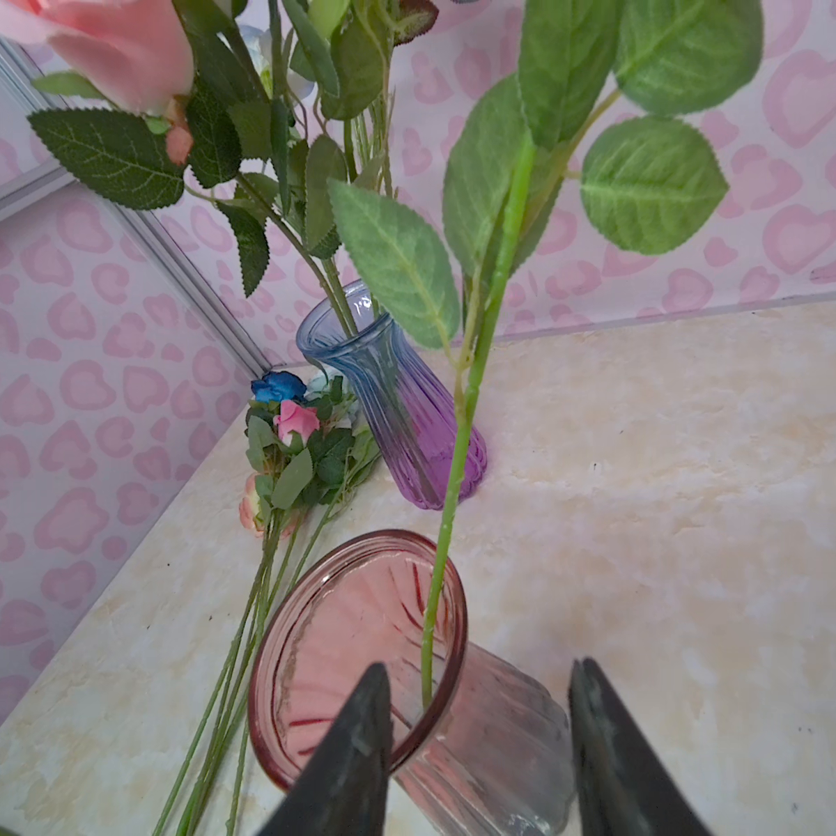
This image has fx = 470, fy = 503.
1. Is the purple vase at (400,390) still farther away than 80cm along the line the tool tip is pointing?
nope
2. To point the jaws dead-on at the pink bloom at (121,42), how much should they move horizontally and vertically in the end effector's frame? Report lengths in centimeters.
left 11.3, then up 12.2
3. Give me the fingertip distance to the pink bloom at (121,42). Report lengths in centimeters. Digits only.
20.8
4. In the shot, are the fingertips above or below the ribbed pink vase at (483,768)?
above
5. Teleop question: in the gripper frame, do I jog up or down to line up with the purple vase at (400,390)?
down
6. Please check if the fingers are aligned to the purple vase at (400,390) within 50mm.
nope
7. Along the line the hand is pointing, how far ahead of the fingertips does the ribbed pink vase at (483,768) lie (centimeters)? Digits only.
7.3
